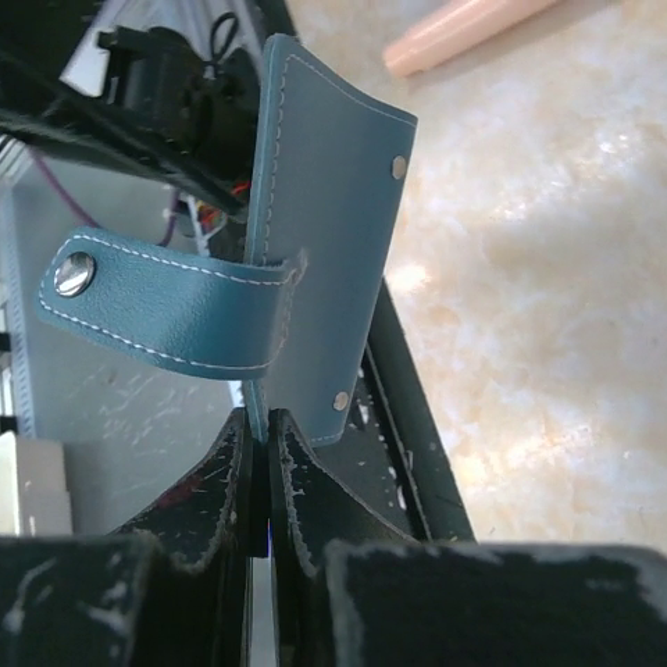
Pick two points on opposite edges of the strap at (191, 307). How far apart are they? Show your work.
Real size ≈ 4.9 cm
Endpoints: (38, 292), (288, 318)
Size in the image = √((288 - 38)² + (318 - 292)²) = 251 px
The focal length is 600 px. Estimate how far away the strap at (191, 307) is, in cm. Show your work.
Depth = focal length · real size / size in the image = 600 · 4.9 / 251 = 11.7 cm
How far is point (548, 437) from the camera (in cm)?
34.0
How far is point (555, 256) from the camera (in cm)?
34.8
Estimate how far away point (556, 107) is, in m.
0.357
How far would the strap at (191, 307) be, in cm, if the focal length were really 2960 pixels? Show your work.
Depth = focal length · real size / size in the image = 2960 · 4.9 / 251 = 57.8 cm
